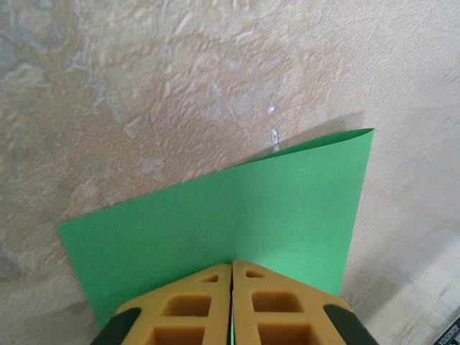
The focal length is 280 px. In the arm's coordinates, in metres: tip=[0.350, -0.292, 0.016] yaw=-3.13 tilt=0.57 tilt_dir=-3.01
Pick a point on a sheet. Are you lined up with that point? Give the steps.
Sheet: at (251, 215)
Where the gripper would land: (229, 272)
Offset right in the picture ≈ 0.006 m
Offset up in the picture ≈ 0.022 m
Picture right, in the arm's axes = (cos(yaw), sin(yaw)) = (cos(-3.13), sin(-3.13)) = (-1.000, -0.012)
Picture up, in the arm's axes = (-sin(yaw), cos(yaw)) = (0.012, -1.000)
Move = offset right × picture right + offset up × picture up = 0.006 × (-1.000, -0.012) + 0.022 × (0.012, -1.000) = (-0.006, -0.022) m
Target = tip + move = (0.350, -0.292) + (-0.006, -0.022) = (0.344, -0.314) m
Length of the move = √((-0.006)² + (-0.022)²) = 0.023 m
Lined up (within 0.02 m)? 0.023 ≥ 0.02, so no
